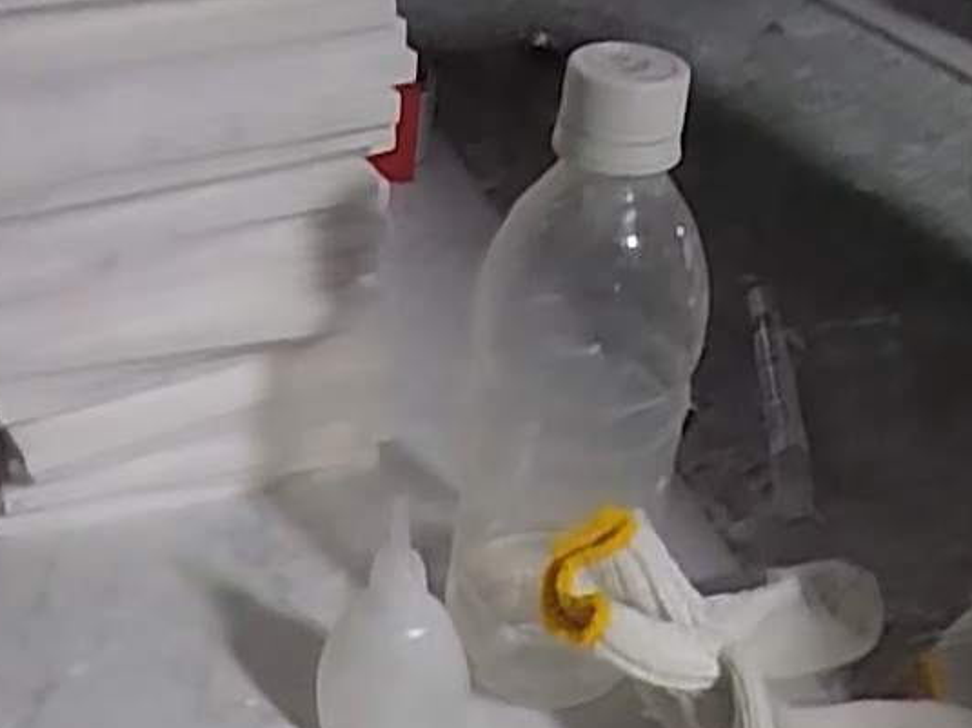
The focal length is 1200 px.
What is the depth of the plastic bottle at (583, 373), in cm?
35.4
